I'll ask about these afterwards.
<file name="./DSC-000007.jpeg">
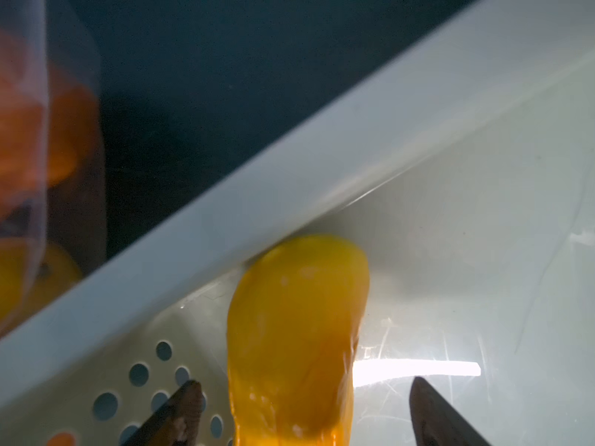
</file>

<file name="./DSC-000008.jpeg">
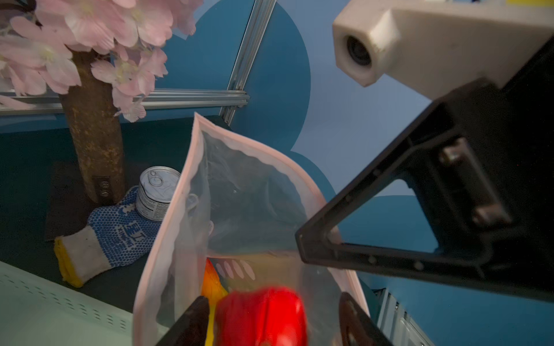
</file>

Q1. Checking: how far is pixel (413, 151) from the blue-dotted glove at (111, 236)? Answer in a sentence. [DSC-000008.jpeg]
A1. The segment joining pixel (413, 151) and the blue-dotted glove at (111, 236) has a length of 38.2 cm.

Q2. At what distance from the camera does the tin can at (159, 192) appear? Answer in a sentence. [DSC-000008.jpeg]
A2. From where the picture was taken, the tin can at (159, 192) is about 30.9 cm away.

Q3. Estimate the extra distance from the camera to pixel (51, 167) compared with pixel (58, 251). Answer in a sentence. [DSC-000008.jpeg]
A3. How much farther pixel (51, 167) is than pixel (58, 251) from the camera: 5.4 cm.

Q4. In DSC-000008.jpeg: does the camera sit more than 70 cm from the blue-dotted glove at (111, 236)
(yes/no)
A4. no

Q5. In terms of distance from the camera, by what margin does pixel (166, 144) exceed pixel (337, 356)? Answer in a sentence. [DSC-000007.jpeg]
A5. Taking pixel (337, 356) as the reference, pixel (166, 144) is farther away by 3.7 cm.

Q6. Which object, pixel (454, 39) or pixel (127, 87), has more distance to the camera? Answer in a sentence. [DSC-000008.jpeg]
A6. Checking pixel (454, 39) against pixel (127, 87), the farther from the camera turns out to be pixel (127, 87).

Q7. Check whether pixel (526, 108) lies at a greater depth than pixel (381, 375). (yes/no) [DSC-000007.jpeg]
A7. no

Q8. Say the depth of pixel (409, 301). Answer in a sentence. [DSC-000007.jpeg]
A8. Along the camera's viewing axis, pixel (409, 301) is 11.3 cm out.

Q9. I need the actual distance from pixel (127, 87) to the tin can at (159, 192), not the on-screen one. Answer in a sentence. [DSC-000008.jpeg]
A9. In the real scene, pixel (127, 87) and the tin can at (159, 192) are separated by 17.2 cm, point to point.

